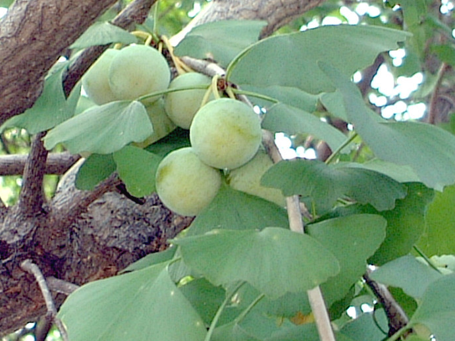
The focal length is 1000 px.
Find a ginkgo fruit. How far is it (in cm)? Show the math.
Pixel: (225, 133)
Edges: (191, 143), (260, 124)
Span in pixels = √((260 - 191)² + (143 - 124)²) = 72 px
Physical span ≈ 2.5 cm
Distance from the camera = focal length · physical span / span in pixels = 1000 · 2.5 / 72 = 34.7 cm
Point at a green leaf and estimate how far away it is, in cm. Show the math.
Pixel: (307, 56)
Edges: (226, 74), (407, 35)
Span in pixels = √((407 - 226)² + (74 - 35)²) = 185 px
Physical span ≈ 6.4 cm
Distance from the camera = focal length · physical span / span in pixels = 1000 · 6.4 / 185 = 34.6 cm
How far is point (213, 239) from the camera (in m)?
0.305
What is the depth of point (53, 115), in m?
0.417
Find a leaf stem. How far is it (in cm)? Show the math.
Pixel: (341, 147)
Edges: (325, 163), (357, 132)
Span in pixels = √((357 - 325)² + (163 - 132)²) = 45 px
Physical span ≈ 1.6 cm
Distance from the camera = focal length · physical span / span in pixels = 1000 · 1.6 / 45 = 35.6 cm
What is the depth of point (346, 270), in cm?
31.9
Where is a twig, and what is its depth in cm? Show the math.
Pixel: (33, 178)
Edges: (29, 214), (39, 132)
Span in pixels = √((39 - 29)² + (214 - 132)²) = 83 px
Physical span ≈ 3.6 cm
Distance from the camera = focal length · physical span / span in pixels = 1000 · 3.6 / 83 = 43.4 cm
